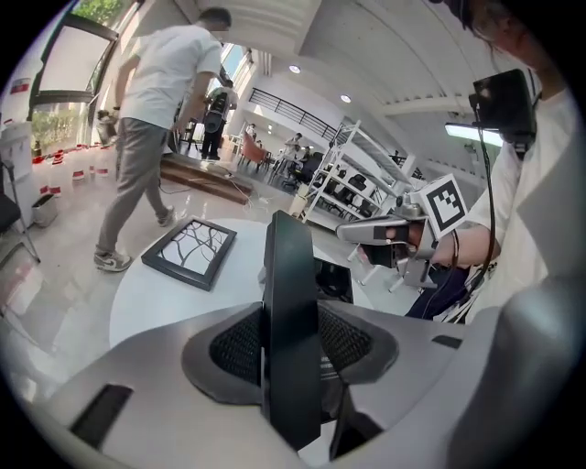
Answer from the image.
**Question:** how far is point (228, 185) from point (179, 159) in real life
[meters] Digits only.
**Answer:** 1.08

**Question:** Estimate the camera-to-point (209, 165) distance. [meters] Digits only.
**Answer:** 2.24

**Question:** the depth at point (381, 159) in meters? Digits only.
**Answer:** 2.18

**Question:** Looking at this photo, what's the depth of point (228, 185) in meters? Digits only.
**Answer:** 2.12

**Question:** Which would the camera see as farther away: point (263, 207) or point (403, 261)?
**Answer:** point (263, 207)

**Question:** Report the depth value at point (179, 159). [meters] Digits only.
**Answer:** 1.86

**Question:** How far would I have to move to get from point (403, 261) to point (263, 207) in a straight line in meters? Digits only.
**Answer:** 2.32

